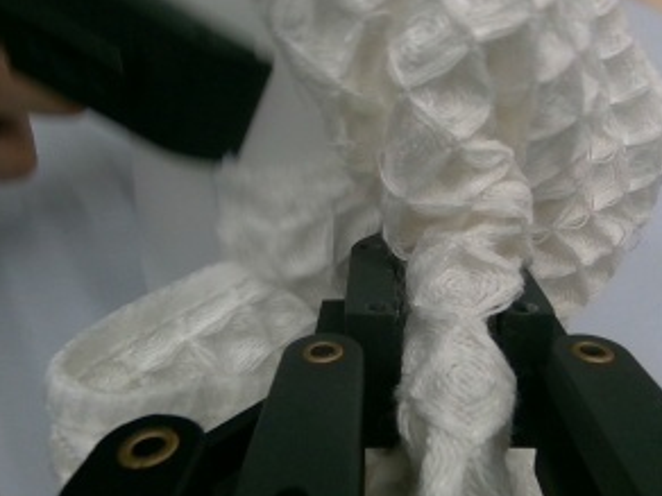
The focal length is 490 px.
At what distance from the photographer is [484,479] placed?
6.4 centimetres

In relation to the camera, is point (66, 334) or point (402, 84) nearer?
point (402, 84)

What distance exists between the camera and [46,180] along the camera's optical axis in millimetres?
239

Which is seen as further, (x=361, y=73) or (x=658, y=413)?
(x=361, y=73)

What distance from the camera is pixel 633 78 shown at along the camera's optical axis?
106mm

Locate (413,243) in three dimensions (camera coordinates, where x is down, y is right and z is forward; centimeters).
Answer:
(-0.1, 1.5, 8.9)

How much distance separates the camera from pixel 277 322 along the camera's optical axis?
11.3 centimetres

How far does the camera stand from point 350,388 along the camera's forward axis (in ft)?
0.210

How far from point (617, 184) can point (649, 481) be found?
0.083 meters

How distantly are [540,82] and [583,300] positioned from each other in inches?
2.59

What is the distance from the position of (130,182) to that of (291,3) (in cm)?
17.4

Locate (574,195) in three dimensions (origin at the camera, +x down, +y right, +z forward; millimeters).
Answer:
(-11, 53, 101)

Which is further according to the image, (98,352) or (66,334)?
(66,334)

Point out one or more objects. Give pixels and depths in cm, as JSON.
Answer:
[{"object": "white waffle-weave cloth", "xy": [477, 148], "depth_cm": 8.2}]

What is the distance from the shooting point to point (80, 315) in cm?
19.1

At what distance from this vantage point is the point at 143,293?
7.73 inches

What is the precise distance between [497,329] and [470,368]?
0.011 m

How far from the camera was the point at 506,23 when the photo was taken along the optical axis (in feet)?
0.260
